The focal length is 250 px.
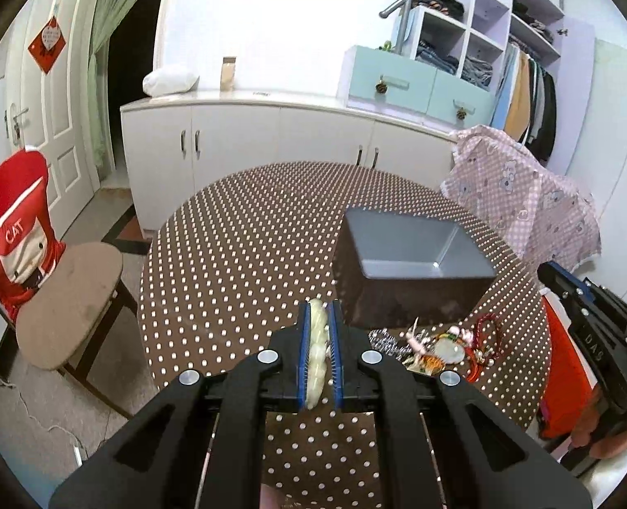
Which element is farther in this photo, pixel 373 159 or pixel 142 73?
pixel 142 73

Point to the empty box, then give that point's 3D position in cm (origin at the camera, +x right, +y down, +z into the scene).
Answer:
(407,254), at (11.2, 0.1, 28.7)

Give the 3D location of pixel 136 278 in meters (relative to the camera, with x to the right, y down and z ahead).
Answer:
(-0.881, 0.128, 1.039)

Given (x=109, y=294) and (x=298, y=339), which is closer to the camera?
(x=298, y=339)

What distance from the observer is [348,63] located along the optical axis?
0.892m

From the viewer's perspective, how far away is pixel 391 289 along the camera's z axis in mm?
183

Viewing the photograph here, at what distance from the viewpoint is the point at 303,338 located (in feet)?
0.296

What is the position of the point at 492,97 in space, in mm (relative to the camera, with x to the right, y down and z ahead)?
(868, -758, 825)

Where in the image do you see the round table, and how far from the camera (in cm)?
[236, 246], 27.8 cm

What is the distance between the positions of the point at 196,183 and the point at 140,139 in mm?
365

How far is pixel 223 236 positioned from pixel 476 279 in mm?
273

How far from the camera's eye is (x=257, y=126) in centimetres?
89.5

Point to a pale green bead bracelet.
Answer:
[316, 352]

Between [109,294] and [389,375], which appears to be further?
[109,294]

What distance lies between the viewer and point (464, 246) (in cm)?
24.7

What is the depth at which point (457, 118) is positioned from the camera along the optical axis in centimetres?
92.7

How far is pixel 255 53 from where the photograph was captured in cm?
102.5

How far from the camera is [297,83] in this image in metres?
1.155

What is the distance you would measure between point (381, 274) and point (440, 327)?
3.44 inches

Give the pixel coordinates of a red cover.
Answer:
(17,237)

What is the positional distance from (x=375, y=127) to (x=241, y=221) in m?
0.824
